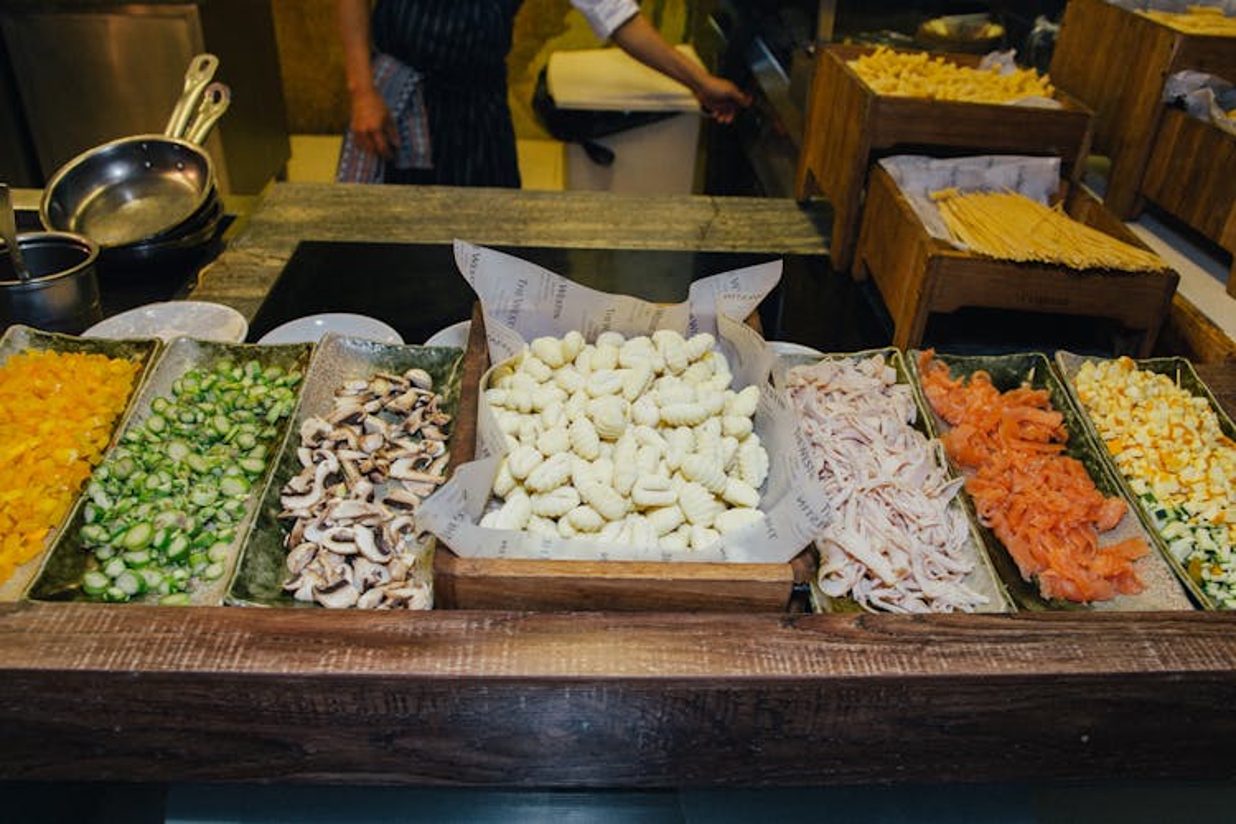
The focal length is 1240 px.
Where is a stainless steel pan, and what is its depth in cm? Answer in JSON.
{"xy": [137, 182], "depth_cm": 153.5}
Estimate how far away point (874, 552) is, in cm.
98.9
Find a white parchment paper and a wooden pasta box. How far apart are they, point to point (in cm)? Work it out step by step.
White parchment paper: at (594, 313), depth: about 117.7 cm
Wooden pasta box: at (595, 572), depth: about 88.5 cm
Difference in the image plane: about 20.7 cm
Depth difference = 117.7 - 88.5 = 29.2 cm
Distance = sqrt(difference in the image plane^2 + depth difference^2) = sqrt(20.7^2 + 29.2^2) = 35.8 cm
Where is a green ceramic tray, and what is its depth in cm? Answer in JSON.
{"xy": [1098, 472], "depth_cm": 110.8}
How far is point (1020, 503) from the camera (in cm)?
105.5
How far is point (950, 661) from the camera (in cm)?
86.0
